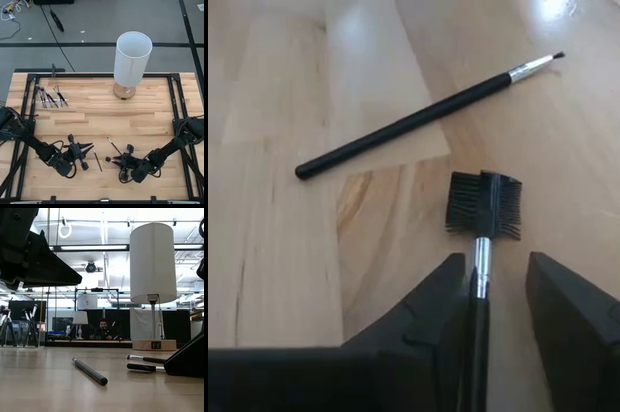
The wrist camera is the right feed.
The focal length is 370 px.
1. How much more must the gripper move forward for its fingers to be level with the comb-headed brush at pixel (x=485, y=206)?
around 2.0 centimeters
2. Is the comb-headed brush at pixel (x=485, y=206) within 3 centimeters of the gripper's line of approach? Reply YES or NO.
YES
